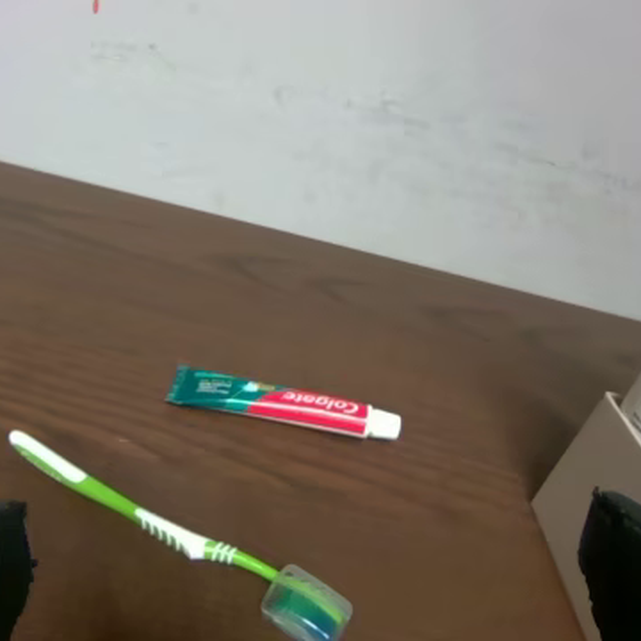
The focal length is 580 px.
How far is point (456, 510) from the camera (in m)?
0.34
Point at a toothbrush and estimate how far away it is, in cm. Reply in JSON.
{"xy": [308, 608], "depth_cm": 25.2}
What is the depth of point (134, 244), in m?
0.52
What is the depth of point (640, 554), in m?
0.08
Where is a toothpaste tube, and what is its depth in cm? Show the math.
Pixel: (225, 392)
Edge pixels: (174, 383), (399, 430)
Size in pixels = sqrt((399 - 174)^2 + (430 - 383)^2) = 230 px
True size: about 14.6 cm
Depth = focal length * true size / size in pixels = 580 * 14.6 / 230 = 36.8 cm
